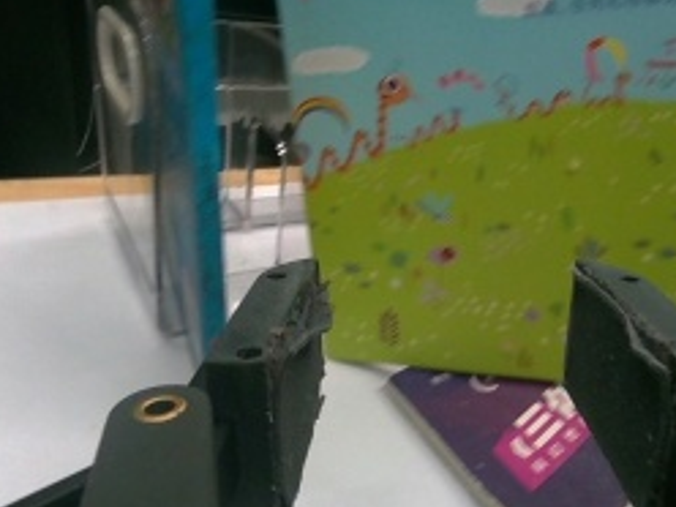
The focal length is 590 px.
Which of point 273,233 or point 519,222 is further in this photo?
point 273,233

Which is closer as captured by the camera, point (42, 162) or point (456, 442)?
point (456, 442)

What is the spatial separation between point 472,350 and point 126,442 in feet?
0.71

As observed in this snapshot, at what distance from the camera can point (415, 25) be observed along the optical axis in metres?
0.23

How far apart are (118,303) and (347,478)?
0.517ft

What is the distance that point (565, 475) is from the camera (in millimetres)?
219

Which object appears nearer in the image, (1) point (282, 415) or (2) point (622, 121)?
(1) point (282, 415)

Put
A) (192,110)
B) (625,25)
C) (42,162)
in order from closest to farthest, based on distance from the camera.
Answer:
1. (192,110)
2. (625,25)
3. (42,162)

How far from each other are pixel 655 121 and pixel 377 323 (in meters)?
0.14

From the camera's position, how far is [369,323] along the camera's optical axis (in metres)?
0.28

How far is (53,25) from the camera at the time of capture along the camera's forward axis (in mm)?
1442

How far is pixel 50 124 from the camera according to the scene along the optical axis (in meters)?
1.56

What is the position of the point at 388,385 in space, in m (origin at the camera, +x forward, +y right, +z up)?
(0.273, 0.024, -0.062)

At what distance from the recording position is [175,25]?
17.1 cm

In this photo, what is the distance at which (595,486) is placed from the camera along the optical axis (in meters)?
0.21

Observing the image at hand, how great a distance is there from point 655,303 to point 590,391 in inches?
0.72

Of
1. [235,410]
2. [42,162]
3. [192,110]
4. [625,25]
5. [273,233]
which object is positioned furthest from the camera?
[42,162]

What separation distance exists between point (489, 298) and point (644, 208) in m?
0.07

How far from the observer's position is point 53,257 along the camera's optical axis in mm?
349

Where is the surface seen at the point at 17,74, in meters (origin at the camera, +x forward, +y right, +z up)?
(1.523, -0.772, 0.432)

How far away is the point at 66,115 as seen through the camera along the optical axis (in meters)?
1.55

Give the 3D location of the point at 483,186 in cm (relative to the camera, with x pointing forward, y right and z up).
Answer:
(23.7, 6.0, 2.7)

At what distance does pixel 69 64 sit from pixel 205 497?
5.378 feet
